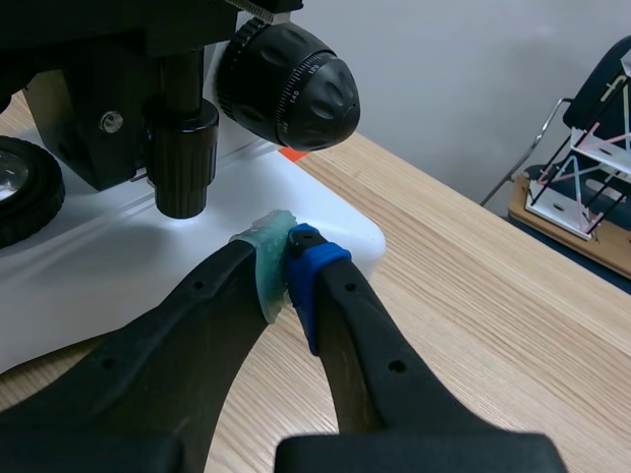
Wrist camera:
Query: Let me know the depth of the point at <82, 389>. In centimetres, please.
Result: 6.1 centimetres
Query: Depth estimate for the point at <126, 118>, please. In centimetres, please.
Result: 17.3 centimetres
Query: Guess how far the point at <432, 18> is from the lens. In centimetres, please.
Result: 99.0 centimetres
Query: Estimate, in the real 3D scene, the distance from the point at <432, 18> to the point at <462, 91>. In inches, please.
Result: 8.5 inches
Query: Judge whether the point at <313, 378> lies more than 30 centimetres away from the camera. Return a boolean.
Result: False
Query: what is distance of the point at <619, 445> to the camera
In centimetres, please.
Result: 23.7 centimetres
